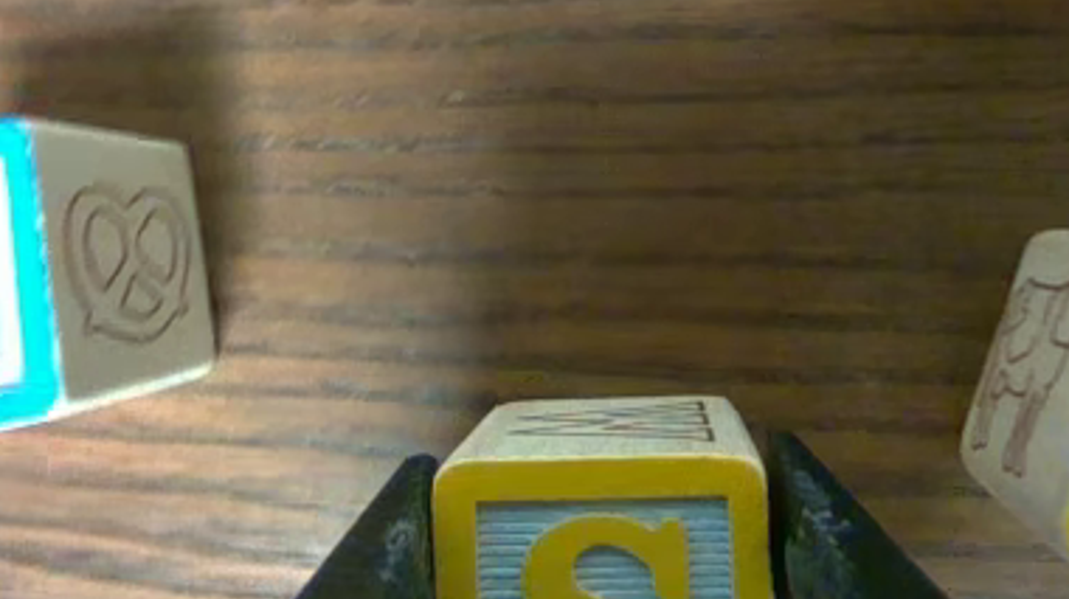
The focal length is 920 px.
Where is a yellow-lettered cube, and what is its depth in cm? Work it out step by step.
Location: (597, 493)
Opposite edges: (434, 549), (766, 549)
Size in pixels = 766 - 434 = 332 px
Physical size ≈ 2.9 cm
Depth = focal length · physical size / size in pixels = 920 · 2.9 / 332 = 8.0 cm
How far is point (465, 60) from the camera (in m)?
0.12
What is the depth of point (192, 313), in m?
0.11
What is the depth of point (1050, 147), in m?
0.11
